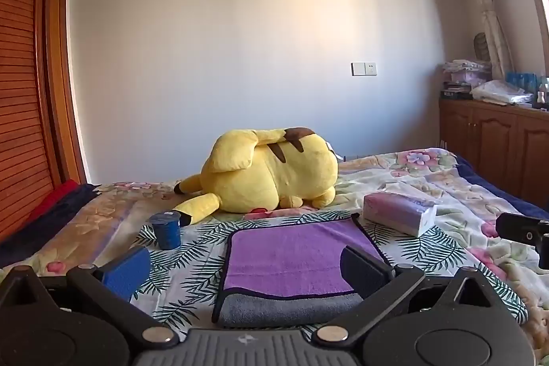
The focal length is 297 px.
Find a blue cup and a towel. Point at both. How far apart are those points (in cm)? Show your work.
Blue cup: pixel (165, 230), depth ≈ 58.2 cm
Towel: pixel (292, 254), depth ≈ 53.0 cm
Difference across the image ≈ 25.2 cm
Depth difference = 58.2 - 53.0 = 5.2 cm
Total distance = sqrt(difference across the image^2 + depth difference^2) = sqrt(25.2^2 + 5.2^2) = 25.7 cm
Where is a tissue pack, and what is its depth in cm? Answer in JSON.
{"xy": [399, 213], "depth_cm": 55.7}
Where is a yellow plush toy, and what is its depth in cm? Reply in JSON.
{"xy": [269, 178], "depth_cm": 78.8}
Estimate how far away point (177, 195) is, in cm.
97.7
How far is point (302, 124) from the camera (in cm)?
178.8
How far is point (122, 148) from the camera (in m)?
1.830
